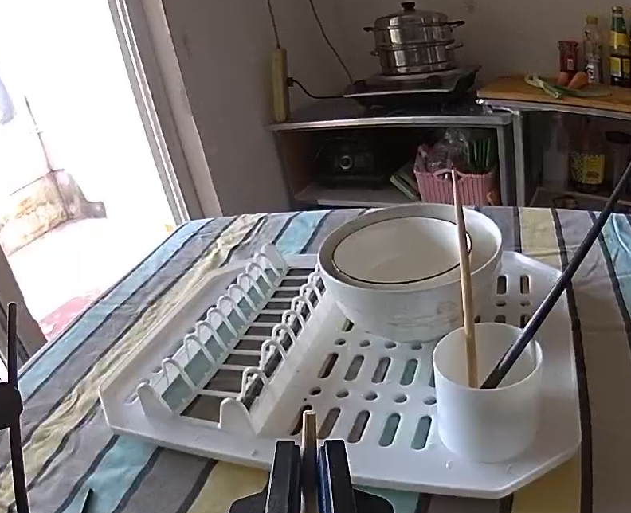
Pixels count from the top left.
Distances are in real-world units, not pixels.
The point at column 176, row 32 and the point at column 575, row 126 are 1.17 metres apart.
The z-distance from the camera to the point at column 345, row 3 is 1.64 metres.
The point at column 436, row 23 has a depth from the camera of 1.28 metres.
